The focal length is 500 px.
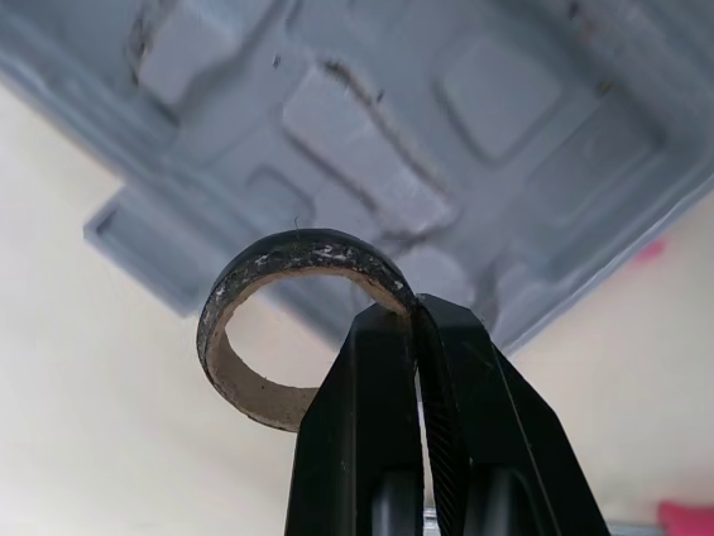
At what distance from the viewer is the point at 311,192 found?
0.532 feet

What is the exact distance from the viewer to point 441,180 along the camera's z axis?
0.154 metres

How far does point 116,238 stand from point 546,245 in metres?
0.140

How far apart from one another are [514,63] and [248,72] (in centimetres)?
7.6

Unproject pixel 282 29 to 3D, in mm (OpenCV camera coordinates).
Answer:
(-21, -67, 142)

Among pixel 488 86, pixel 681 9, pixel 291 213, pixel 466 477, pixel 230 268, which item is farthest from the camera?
pixel 291 213

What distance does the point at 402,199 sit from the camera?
15.8 cm

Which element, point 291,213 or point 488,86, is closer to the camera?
point 488,86

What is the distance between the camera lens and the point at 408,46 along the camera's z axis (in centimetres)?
14.0

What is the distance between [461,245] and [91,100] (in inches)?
4.87

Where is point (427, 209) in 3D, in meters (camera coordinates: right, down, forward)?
(0.022, -0.018, 0.158)

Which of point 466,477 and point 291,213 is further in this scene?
point 291,213

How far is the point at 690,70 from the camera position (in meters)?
0.120

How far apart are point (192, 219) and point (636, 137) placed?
5.30 inches

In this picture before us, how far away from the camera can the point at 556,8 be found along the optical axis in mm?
124

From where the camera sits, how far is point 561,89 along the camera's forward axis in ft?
0.437

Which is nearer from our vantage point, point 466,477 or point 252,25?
point 466,477

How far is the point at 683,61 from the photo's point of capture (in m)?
0.120

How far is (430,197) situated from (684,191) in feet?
0.224

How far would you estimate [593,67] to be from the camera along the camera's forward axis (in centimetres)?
12.7

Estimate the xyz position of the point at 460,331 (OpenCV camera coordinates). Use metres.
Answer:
(0.016, 0.010, 0.077)

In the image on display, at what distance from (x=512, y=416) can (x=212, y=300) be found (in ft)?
0.161

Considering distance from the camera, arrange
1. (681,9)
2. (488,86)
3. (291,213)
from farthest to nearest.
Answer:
1. (291,213)
2. (488,86)
3. (681,9)
